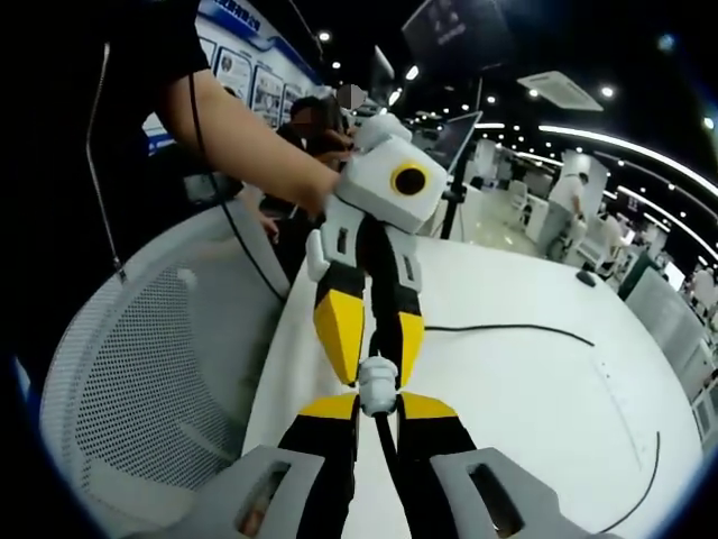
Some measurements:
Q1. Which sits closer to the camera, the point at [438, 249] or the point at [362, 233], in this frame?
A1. The point at [362, 233].

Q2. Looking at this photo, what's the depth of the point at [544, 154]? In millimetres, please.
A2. 3995 mm.

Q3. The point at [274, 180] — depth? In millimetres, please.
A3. 240 mm.

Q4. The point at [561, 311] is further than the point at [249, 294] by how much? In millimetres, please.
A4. 150 mm.

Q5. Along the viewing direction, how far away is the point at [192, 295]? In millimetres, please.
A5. 195 mm.

